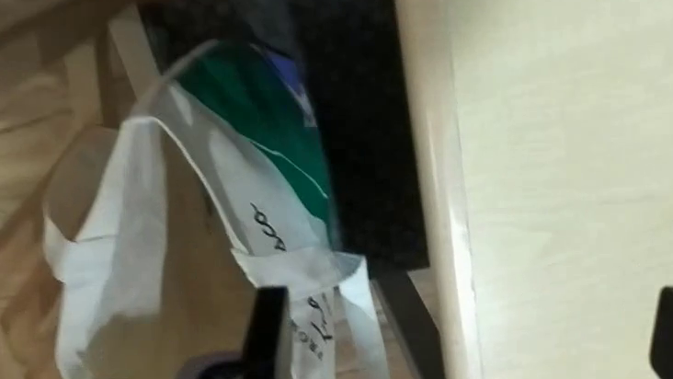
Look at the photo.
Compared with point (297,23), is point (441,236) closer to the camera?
yes

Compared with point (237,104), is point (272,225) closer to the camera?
yes

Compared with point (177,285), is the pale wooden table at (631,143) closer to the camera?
yes

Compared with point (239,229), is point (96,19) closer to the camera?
no

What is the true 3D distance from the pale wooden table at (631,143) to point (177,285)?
18.4 in

